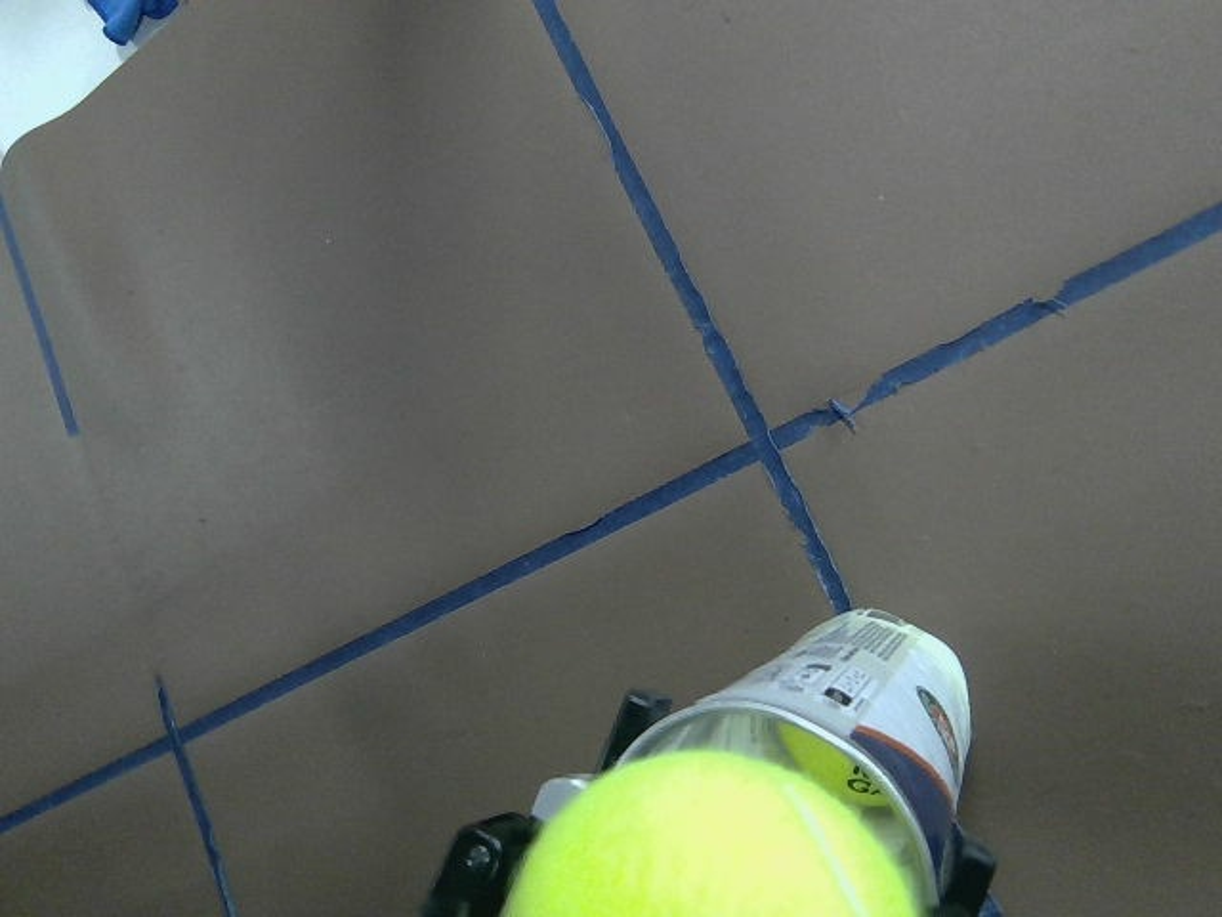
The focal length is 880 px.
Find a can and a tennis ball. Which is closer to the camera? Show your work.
Can: pixel (863, 707), depth ≈ 22.8 cm
Tennis ball: pixel (680, 831), depth ≈ 15.0 cm
Compare the depths: 15.0 < 22.8
Closer to the camera: tennis ball
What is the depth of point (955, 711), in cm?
29.5
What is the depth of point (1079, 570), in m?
0.355
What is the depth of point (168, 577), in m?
0.540
